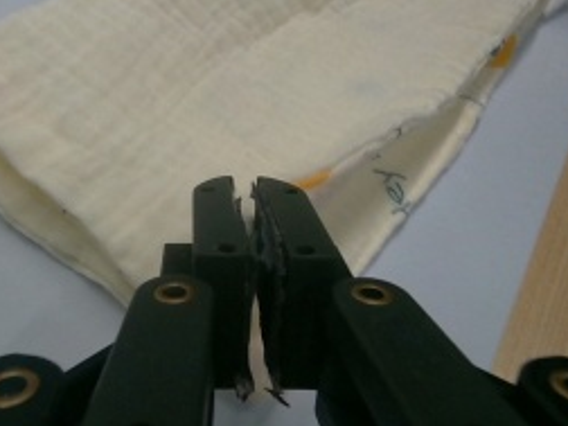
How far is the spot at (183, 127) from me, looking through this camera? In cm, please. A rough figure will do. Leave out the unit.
17
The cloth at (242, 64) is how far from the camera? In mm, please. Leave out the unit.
199
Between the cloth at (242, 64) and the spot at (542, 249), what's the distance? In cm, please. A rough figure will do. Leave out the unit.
13
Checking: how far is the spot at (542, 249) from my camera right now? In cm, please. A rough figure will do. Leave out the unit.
19
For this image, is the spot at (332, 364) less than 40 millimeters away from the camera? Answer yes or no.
No
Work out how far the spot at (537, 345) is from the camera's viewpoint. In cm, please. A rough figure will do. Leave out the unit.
16
